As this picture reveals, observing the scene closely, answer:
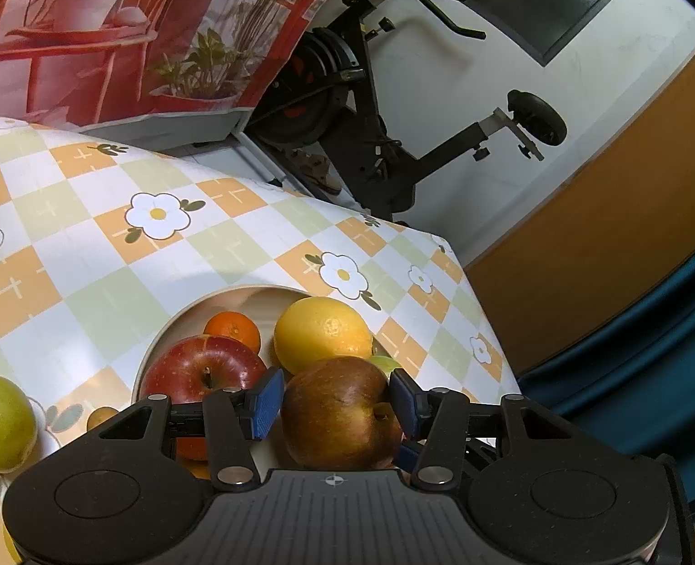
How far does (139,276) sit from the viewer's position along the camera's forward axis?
0.202 meters

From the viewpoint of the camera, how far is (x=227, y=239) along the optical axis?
0.270 metres

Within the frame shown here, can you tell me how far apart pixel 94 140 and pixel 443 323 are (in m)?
0.431

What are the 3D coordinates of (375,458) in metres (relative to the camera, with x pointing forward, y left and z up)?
(0.132, -0.013, -0.075)

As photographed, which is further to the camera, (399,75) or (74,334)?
(399,75)

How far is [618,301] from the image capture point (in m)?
0.587

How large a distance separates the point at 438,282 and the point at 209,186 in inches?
11.69

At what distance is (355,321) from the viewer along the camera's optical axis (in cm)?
20.8

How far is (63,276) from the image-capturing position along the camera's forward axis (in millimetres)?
164

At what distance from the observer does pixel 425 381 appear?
0.995 ft

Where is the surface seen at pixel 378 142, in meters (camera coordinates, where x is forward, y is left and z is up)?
(0.843, -0.084, 0.370)

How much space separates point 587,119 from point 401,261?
109.2 cm

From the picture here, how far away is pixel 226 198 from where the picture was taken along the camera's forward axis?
299 mm

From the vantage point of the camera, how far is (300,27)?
0.841m

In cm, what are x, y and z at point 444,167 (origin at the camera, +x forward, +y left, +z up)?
(122.9, -37.7, 44.6)

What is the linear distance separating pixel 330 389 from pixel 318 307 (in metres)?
0.075

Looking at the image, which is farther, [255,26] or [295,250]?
[255,26]

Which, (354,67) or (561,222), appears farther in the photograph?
(354,67)

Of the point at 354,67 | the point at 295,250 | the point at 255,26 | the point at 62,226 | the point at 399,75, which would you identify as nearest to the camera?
the point at 62,226

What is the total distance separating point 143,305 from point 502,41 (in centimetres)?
135.1

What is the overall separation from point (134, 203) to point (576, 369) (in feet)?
2.971

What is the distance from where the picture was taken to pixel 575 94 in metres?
0.871

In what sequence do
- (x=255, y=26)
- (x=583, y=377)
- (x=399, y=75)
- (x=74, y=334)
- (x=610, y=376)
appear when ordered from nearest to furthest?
1. (x=74, y=334)
2. (x=610, y=376)
3. (x=583, y=377)
4. (x=255, y=26)
5. (x=399, y=75)
